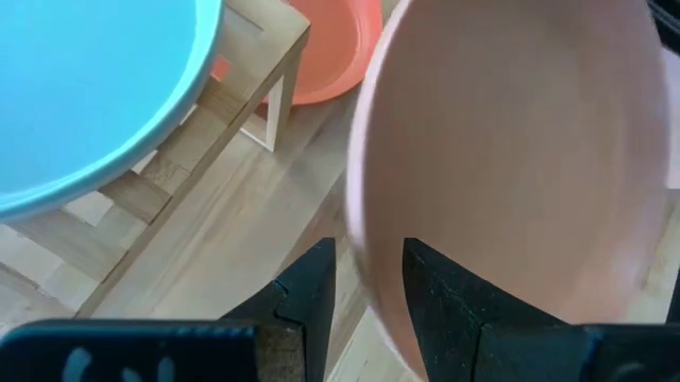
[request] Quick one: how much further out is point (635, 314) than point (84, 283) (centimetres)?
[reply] 25.6
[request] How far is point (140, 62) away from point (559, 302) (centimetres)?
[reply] 22.6
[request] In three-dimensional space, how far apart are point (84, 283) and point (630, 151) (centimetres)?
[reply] 28.1
